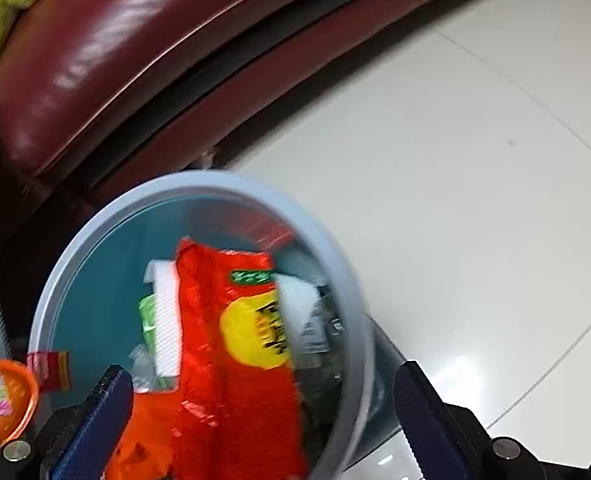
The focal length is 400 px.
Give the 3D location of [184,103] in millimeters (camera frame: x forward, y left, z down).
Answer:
(558, 163, -207)

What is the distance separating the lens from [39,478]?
60mm

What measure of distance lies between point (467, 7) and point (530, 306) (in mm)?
734

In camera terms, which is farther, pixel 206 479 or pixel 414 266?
pixel 414 266

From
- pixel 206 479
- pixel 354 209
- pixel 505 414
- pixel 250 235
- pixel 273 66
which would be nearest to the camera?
pixel 206 479

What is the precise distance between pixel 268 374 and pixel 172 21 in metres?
0.439

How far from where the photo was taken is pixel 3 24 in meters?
0.505

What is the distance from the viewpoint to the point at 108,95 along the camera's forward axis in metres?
0.450

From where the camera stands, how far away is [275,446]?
18.0 centimetres

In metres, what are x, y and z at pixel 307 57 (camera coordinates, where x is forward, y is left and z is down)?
(0.624, -0.024, -0.307)

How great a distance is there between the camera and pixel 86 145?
1.592ft

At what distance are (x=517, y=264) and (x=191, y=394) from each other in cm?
55.9

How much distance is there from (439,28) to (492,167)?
1.300 ft

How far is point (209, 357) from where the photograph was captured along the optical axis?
0.758 ft

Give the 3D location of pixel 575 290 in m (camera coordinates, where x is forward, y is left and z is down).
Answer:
(0.529, -0.461, 0.072)

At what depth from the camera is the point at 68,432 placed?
72 mm

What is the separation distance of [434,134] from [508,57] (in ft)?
0.985

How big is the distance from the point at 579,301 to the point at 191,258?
0.595 meters

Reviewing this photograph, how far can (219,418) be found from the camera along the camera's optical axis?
0.667 feet

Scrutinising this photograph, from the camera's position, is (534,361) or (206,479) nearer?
(206,479)

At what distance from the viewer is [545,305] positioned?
537 millimetres

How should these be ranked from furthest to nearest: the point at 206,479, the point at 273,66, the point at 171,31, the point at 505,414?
1. the point at 273,66
2. the point at 505,414
3. the point at 171,31
4. the point at 206,479

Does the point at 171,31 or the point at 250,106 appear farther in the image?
the point at 250,106
